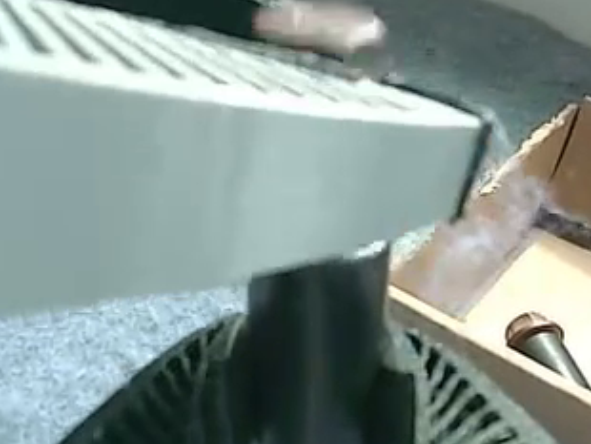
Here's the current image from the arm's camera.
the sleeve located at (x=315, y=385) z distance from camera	10.9 centimeters
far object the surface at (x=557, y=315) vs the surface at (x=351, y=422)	The surface at (x=557, y=315)
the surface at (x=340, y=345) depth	10.7 centimeters
